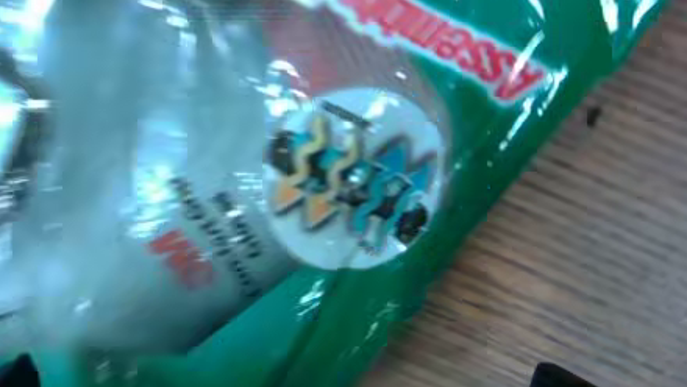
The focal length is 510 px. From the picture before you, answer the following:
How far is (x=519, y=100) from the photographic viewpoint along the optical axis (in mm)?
98

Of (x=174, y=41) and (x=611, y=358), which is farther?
(x=611, y=358)

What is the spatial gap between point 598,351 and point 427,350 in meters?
0.035

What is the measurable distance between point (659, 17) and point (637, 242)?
42 mm

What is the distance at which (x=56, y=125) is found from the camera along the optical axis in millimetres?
95

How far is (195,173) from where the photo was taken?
97mm

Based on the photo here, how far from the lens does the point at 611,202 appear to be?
0.105m

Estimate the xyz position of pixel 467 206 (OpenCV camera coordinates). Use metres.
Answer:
(0.024, 0.003, 0.104)

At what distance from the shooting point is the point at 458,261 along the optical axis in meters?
0.109

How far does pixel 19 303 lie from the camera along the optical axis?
0.100 m

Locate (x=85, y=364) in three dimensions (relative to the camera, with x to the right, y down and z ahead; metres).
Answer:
(-0.057, 0.038, 0.104)

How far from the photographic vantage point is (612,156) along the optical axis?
10.3cm

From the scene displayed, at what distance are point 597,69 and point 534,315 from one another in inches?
1.98

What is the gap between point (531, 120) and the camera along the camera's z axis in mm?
99

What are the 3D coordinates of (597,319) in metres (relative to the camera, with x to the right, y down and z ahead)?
(0.052, 0.026, 0.111)

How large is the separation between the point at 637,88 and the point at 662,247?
0.106 ft

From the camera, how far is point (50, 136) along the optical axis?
3.74 inches

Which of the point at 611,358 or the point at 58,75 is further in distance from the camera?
the point at 611,358

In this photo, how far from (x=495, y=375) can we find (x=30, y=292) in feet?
0.336

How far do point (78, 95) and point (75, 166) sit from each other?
0.014 metres
